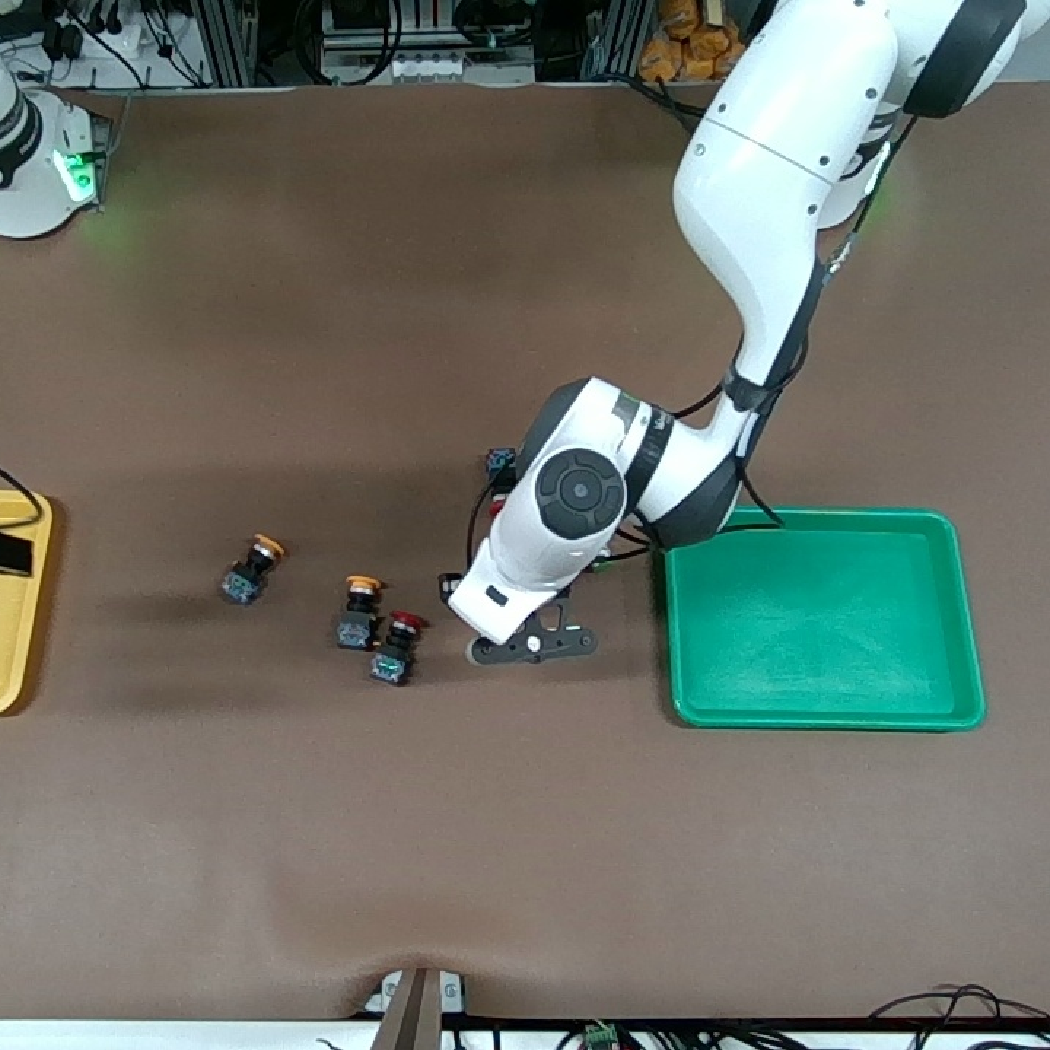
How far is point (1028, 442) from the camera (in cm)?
115.5
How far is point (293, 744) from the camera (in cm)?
104.3
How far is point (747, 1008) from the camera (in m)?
0.943
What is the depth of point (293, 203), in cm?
128.1
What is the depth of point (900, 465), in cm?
114.5
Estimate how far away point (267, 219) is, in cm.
128.3
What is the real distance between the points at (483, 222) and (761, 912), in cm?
89.3
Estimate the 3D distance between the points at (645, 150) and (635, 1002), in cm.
106.3
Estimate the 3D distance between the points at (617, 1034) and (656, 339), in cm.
79.6
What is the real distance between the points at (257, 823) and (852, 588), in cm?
71.6
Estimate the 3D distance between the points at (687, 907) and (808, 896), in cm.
12.5
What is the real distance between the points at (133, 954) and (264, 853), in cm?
16.2
